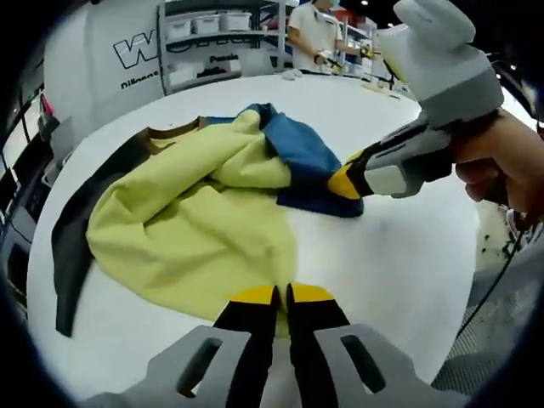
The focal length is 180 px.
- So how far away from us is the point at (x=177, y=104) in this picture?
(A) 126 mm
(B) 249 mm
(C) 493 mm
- (C) 493 mm
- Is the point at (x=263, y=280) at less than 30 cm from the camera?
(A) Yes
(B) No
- (A) Yes
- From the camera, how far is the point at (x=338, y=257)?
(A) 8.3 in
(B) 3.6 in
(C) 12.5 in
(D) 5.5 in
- (D) 5.5 in
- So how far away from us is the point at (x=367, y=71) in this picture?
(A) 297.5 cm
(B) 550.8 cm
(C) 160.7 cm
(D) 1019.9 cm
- (A) 297.5 cm
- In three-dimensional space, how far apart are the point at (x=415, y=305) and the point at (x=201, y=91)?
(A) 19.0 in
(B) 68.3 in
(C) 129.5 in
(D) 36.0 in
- (D) 36.0 in
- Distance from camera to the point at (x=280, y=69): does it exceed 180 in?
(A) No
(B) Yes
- (A) No
